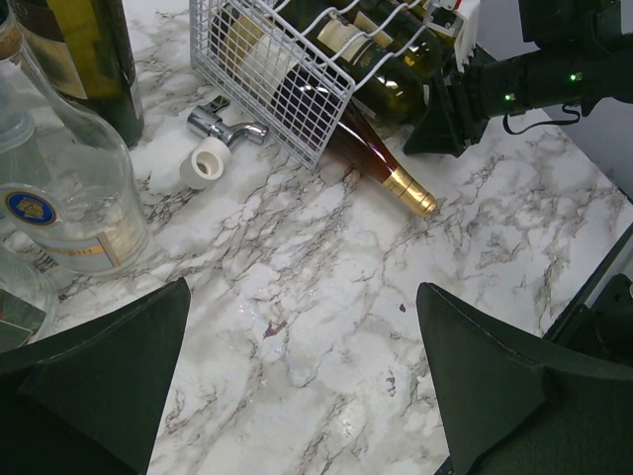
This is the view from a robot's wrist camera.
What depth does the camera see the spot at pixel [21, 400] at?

around 0.07 meters

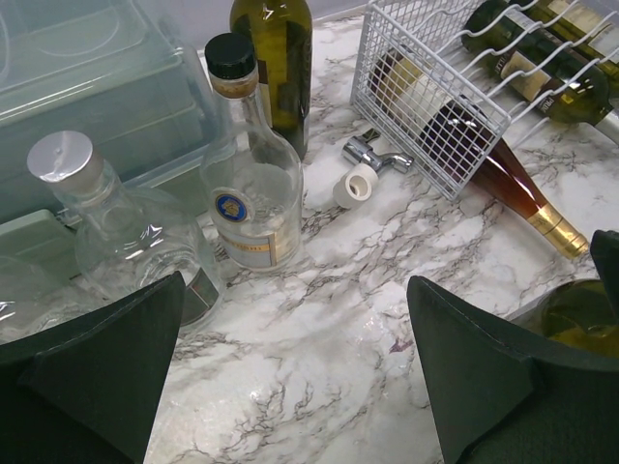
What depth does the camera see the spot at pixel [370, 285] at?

around 0.42 meters

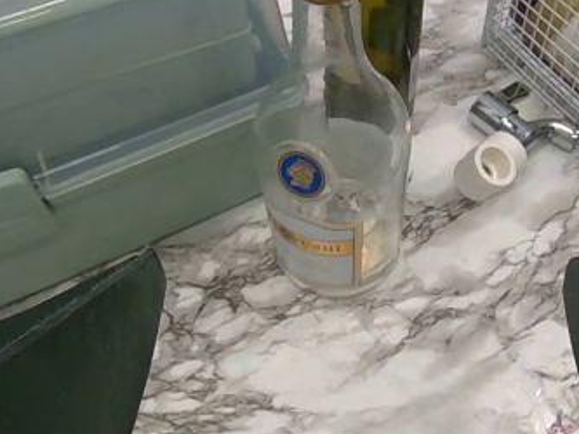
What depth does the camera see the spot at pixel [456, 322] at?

around 0.45 meters

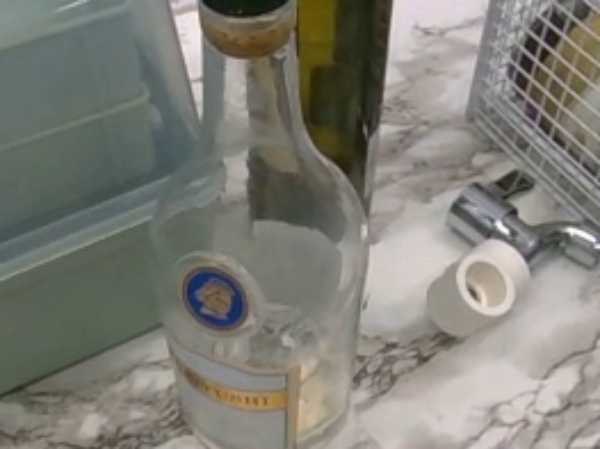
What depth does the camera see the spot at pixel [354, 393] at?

around 0.47 meters

